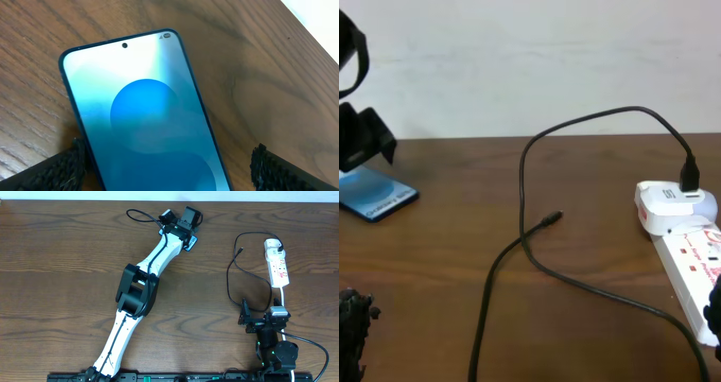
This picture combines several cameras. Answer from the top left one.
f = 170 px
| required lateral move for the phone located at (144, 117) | left |
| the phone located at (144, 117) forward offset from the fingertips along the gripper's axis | 15 millimeters |
